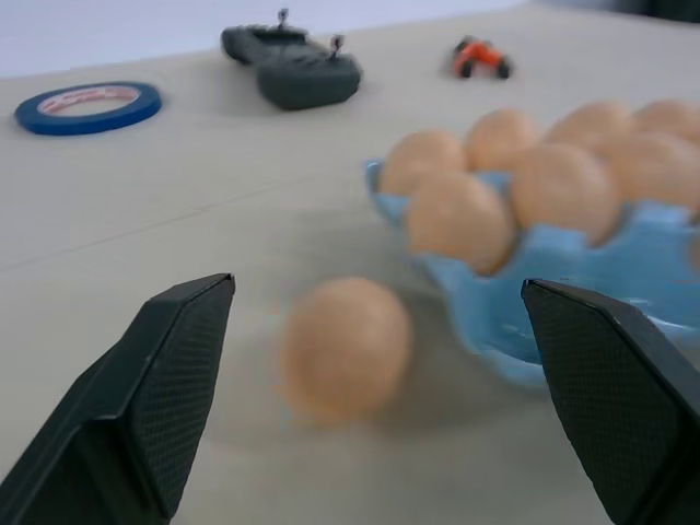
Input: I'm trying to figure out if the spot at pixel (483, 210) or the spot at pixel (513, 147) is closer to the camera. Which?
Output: the spot at pixel (483, 210)
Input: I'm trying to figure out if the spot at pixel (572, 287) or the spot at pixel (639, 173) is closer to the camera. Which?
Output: the spot at pixel (572, 287)
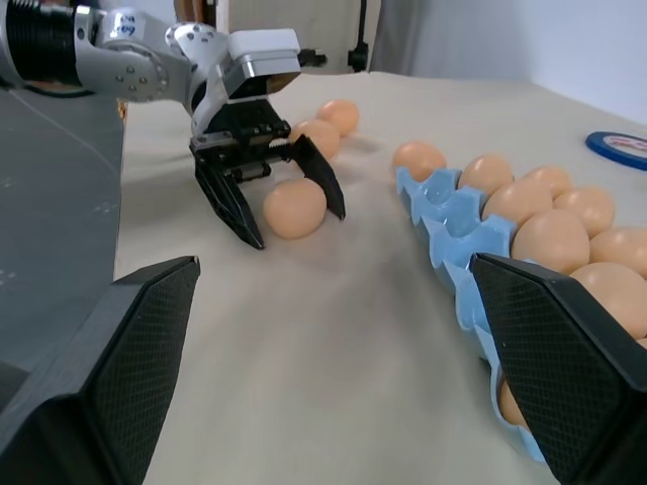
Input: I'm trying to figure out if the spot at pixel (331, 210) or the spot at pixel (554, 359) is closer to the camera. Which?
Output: the spot at pixel (554, 359)
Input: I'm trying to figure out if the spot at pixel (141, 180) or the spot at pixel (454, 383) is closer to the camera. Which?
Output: the spot at pixel (454, 383)
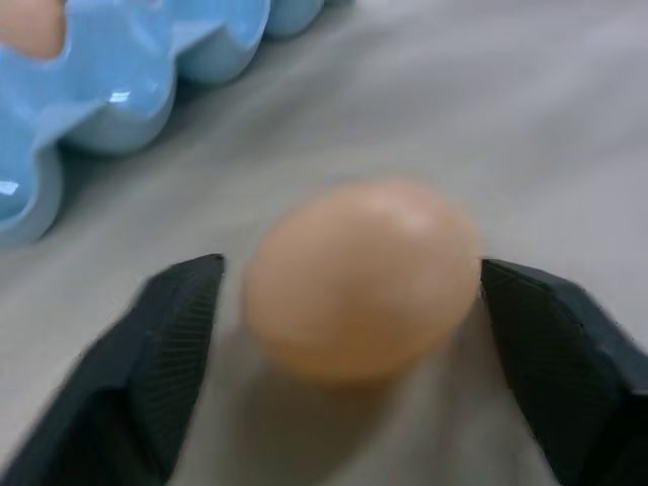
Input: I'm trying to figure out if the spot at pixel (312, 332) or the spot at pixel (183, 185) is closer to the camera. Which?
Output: the spot at pixel (312, 332)
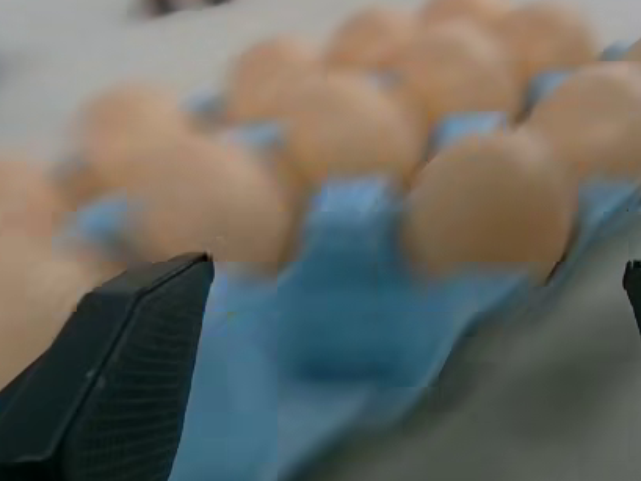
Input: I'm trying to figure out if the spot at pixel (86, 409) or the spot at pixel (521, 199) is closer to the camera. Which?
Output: the spot at pixel (86, 409)
